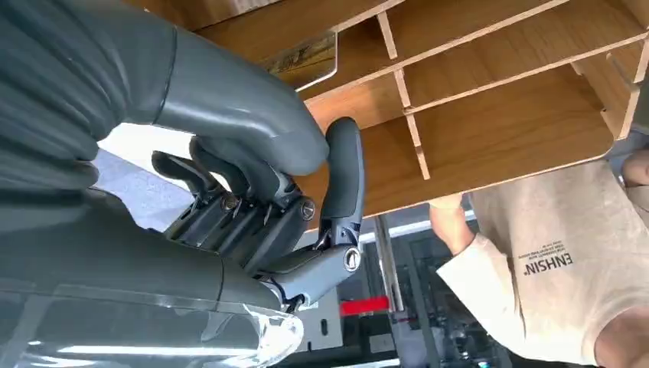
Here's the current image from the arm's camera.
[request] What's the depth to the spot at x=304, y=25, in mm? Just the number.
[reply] 161
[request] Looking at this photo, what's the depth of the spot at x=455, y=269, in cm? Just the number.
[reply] 77.2
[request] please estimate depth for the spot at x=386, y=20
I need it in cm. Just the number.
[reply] 14.7
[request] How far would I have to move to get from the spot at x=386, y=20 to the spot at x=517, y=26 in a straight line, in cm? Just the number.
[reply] 7.9
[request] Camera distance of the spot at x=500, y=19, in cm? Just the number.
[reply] 14.4
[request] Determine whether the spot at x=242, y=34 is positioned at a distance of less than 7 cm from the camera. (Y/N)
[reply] N
